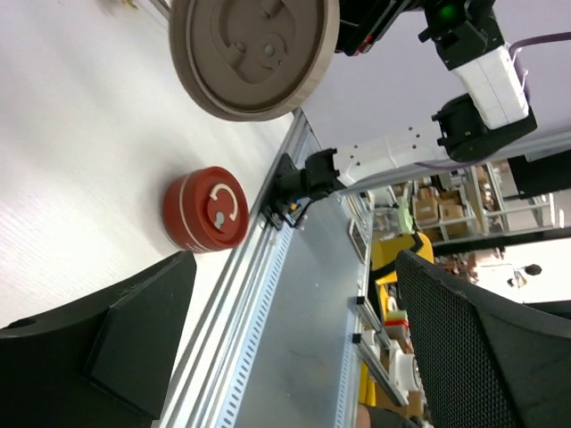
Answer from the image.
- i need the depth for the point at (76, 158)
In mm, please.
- It's roughly 372 mm from the lens.
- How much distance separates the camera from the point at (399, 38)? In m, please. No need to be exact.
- Looks like 0.79 m.
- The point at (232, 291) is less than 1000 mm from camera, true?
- yes
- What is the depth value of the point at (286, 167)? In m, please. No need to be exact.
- I'd say 0.80 m.
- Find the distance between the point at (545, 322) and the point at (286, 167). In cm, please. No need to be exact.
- Close to 75 cm.
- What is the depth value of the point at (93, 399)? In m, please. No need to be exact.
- Roughly 0.08 m.
